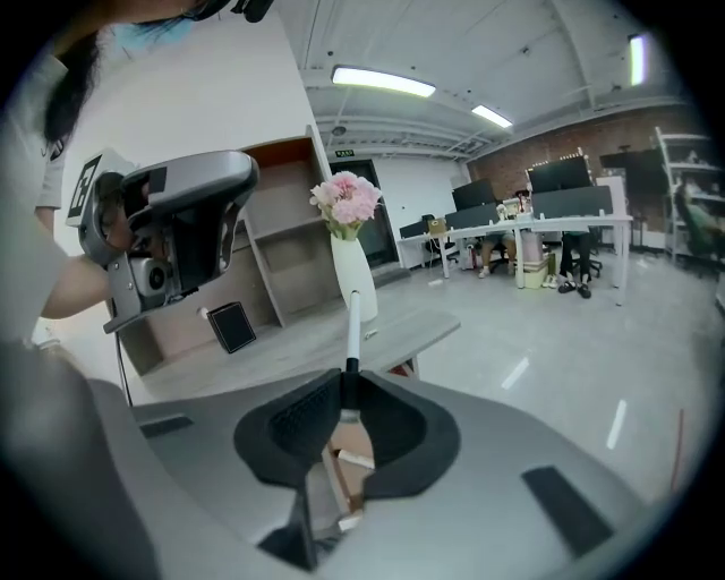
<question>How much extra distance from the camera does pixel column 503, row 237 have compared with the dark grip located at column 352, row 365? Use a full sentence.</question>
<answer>The difference in camera distance, pixel column 503, row 237 minus the dark grip located at column 352, row 365, is 186.0 centimetres.</answer>
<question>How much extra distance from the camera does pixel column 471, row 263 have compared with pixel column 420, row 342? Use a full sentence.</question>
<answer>The difference in camera distance, pixel column 471, row 263 minus pixel column 420, row 342, is 243.1 centimetres.</answer>
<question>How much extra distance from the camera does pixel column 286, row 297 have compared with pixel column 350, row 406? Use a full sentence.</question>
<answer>The difference in camera distance, pixel column 286, row 297 minus pixel column 350, row 406, is 48.9 centimetres.</answer>
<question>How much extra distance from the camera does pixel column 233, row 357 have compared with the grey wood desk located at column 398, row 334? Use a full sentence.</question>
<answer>The difference in camera distance, pixel column 233, row 357 minus the grey wood desk located at column 398, row 334, is 7.2 centimetres.</answer>
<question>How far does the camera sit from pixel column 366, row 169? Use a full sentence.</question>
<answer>The distance between the camera and pixel column 366, row 169 comes out to 305.8 centimetres.</answer>
